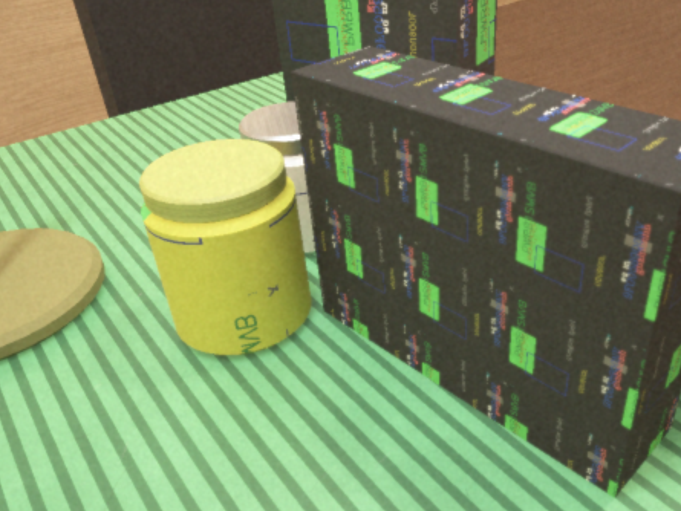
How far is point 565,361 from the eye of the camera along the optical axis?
28.1cm

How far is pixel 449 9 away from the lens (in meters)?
0.429

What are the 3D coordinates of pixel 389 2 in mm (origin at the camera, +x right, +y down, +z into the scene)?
(35, -178, 454)

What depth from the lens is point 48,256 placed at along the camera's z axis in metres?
0.495

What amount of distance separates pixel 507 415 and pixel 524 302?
0.077 m

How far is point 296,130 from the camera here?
45.0 cm

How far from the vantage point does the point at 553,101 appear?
281mm

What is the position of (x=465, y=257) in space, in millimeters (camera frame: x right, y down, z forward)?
(60, 1, 303)

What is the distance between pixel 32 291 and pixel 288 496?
0.813 feet

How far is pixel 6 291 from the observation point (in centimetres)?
46.0

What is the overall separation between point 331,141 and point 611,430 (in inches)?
7.79

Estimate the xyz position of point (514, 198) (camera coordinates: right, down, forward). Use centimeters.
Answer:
(7.2, -2.4, 26.3)

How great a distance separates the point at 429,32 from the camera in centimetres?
44.7

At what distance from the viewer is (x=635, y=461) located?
0.296m

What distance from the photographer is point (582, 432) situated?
292 millimetres
